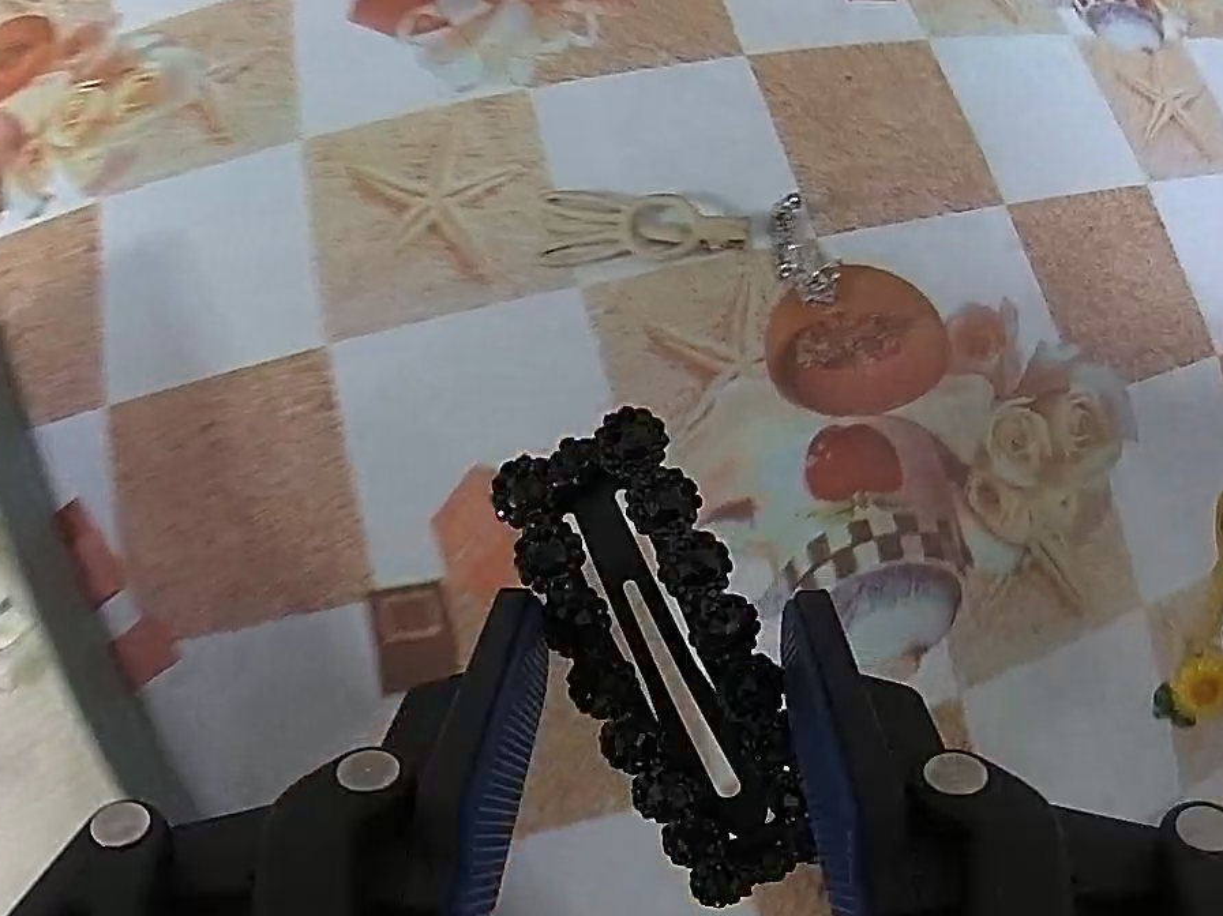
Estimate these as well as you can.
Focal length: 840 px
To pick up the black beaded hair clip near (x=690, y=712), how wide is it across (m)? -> 0.030 m
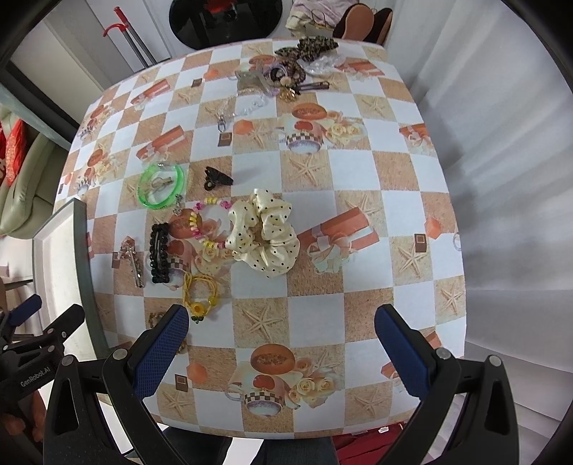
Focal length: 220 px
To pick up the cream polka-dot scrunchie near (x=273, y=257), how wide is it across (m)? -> 0.090 m
